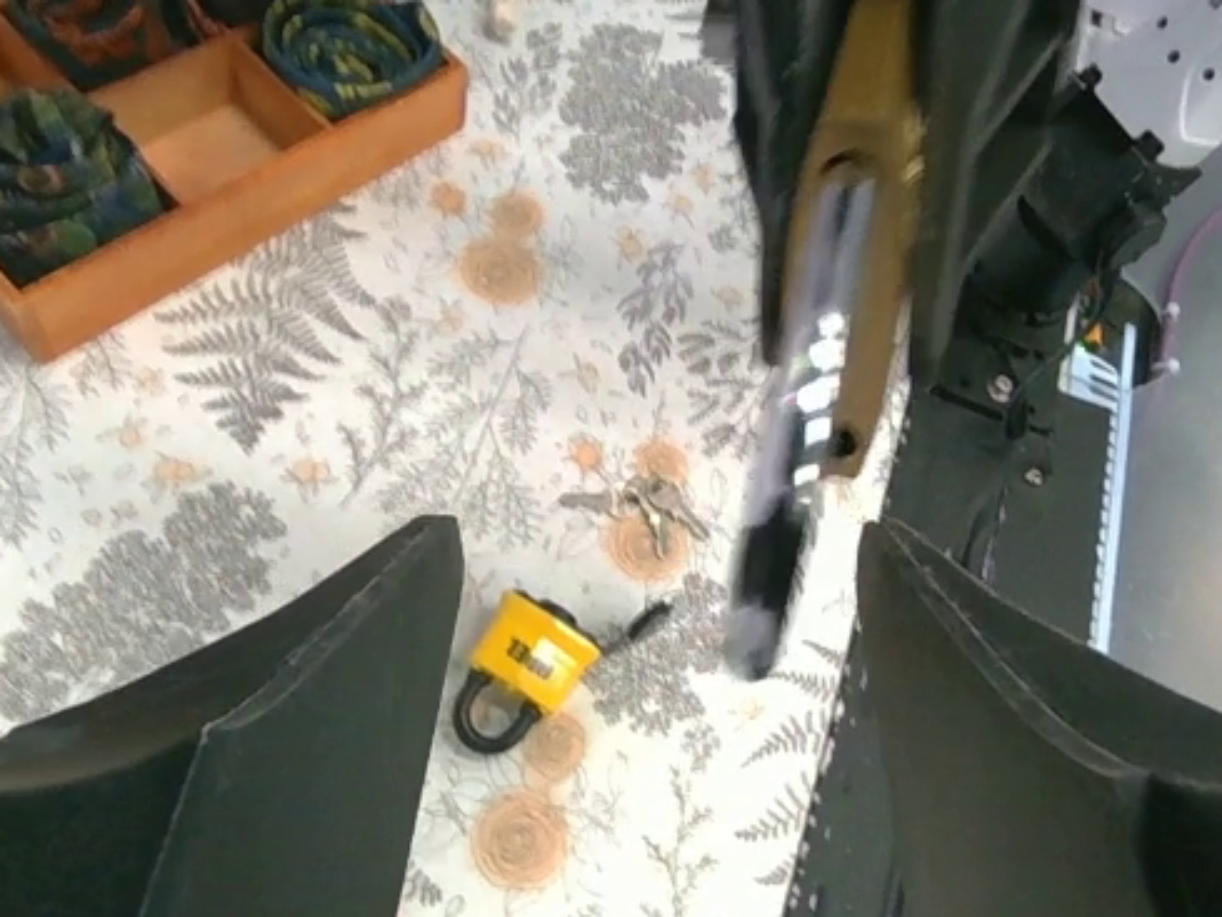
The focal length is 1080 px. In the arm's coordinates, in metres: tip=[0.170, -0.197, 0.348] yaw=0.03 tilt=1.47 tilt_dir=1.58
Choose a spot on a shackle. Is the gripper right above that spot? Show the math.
Shackle: at (783, 533)
Spot straight below the gripper: (492, 909)
Offset right in the image ≈ 0.009 m
Offset up in the image ≈ -0.014 m (measured parallel to the ground, though from here the point appears above the landing spot)
Image right, in the arm's axes = (cos(yaw), sin(yaw)) = (cos(0.03), sin(0.03)) = (1.000, 0.030)
Image up, in the arm's axes = (-sin(yaw), cos(yaw)) = (-0.030, 1.000)
Move = offset right · image right + offset up · image up = 0.009 · (1.000, 0.030) + (-0.014) · (-0.030, 1.000) = (0.009, -0.014) m
New position = tip + move = (0.170, -0.197) + (0.009, -0.014) = (0.179, -0.211) m
Length of the move = √(0.009² + (-0.014)²) = 0.017 m
Lined up (within 0.02 m)? 0.017 < 0.02, so yes
